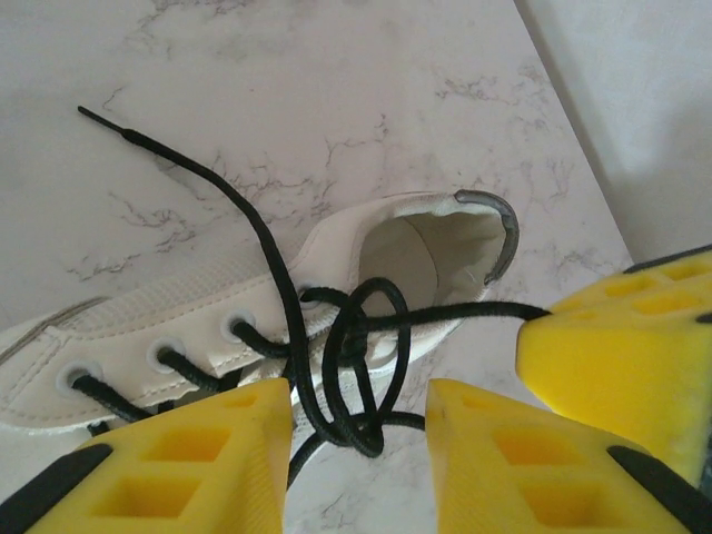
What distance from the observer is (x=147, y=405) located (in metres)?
0.104

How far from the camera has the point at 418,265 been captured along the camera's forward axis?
0.714 ft

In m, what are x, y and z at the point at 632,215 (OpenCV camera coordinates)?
(0.319, -0.057, 0.496)

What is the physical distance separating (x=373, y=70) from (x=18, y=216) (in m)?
0.211

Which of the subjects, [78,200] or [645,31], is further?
[645,31]

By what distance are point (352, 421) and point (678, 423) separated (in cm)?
6.7

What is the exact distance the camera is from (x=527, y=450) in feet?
0.237

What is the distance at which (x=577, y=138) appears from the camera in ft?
1.576

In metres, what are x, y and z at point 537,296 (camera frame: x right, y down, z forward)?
(0.140, 0.024, 0.331)

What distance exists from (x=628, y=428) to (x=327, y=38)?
0.829ft

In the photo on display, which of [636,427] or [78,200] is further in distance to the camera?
[78,200]

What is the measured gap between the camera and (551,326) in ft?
0.309

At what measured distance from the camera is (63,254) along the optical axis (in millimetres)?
152

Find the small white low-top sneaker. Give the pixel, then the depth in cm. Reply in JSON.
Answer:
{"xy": [167, 306], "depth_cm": 11.5}

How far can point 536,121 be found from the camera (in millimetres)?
402

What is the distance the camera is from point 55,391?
0.097 meters

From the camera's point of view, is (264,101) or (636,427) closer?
(636,427)

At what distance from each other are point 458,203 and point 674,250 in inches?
17.67
